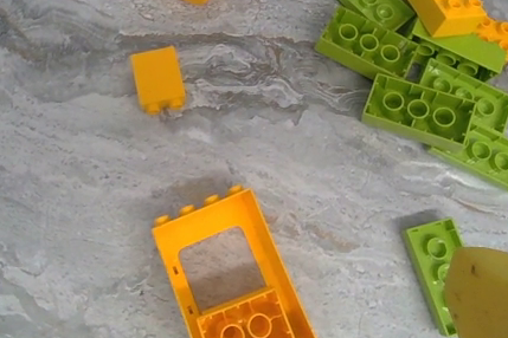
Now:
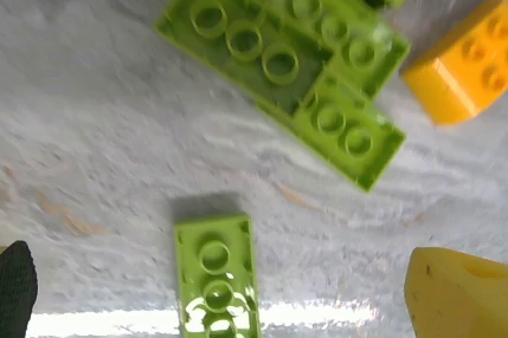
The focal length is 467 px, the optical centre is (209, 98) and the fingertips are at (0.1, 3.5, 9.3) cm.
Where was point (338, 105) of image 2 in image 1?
[482, 141]
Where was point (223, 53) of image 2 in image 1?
[408, 117]
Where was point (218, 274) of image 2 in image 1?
[444, 260]
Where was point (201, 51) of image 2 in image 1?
[395, 118]
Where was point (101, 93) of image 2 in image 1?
[334, 160]
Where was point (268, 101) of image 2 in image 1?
[444, 138]
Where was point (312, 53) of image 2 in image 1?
[460, 108]
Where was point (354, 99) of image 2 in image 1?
[491, 136]
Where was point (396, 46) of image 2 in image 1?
[505, 100]
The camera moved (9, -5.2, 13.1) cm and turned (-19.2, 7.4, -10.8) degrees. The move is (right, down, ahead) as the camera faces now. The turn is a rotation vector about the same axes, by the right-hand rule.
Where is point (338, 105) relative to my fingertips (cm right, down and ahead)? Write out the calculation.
Match in image 1: (482, 141)
Lens distortion: small
With the camera's turn undone = (482, 141) rotated by (19.2, -7.4, 10.8) degrees = (411, 28)
Shift in y = 28 - 105 = -77 px
Pixels from centre = 28 - 98 = -70 px
Depth = (focal length * move down - pixels from centre * move ahead) / shift = (467 * (-5.2) - (-70) * 13.1) / (-77) = (-2428.4 - (-917)) / (-77) = -1511.4 / (-77) = 19.6 cm
Right of the camera = (x - centre x) * depth / focal length = (338 - 209) * 19.6 / 467 = 5.4 cm
Down from the camera = (y - centre y) * depth / focal length = (105 - 98) * 19.6 / 467 = 0.3 cm
Offset = (right, down, depth) - fingertips = (5.4, 0.3, 19.6) - (0.1, 3.5, 9.3) = (5.3, -3.2, 10.3) cm
Would the fingertips close on that exact spot? no
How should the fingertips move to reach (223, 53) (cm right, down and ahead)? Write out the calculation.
Match in image 1: (408, 117)
Lens distortion: small
With the camera's turn undone = (408, 117) rotated by (19.2, -7.4, 10.8) degrees = (353, -8)
Shift in x = 353 - 223 = 130 px
Pixels from centre = 353 - 209 = 144 px
Depth = (focal length * move right - pixels from centre * move ahead) / shift = (467 * 9 - 144 * 13.1) / 130 = (4203 - 1886.4) / 130 = 2316.6 / 130 = 17.8 cm
Right of the camera = (x - centre x) * depth / focal length = (223 - 209) * 17.8 / 467 = 0.5 cm
Down from the camera = (y - centre y) * depth / focal length = (53 - 98) * 17.8 / 467 = -1.7 cm
Offset = (right, down, depth) - fingertips = (0.5, -1.7, 17.8) - (0.1, 3.5, 9.3) = (0.4, -5.2, 8.5) cm
Would the fingertips close on that exact spot? no
